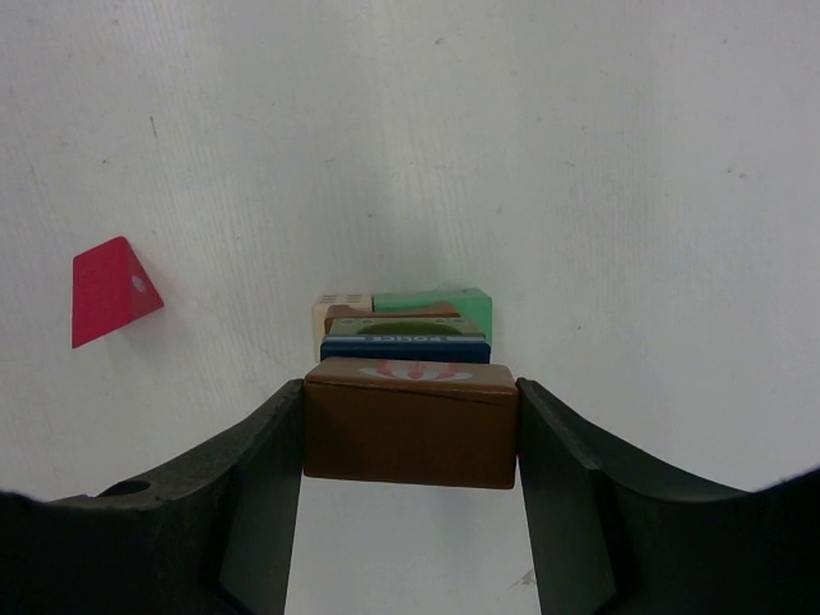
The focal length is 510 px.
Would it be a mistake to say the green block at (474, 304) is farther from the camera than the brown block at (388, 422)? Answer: No.
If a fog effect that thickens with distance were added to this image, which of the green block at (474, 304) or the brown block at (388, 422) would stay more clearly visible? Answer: The brown block.
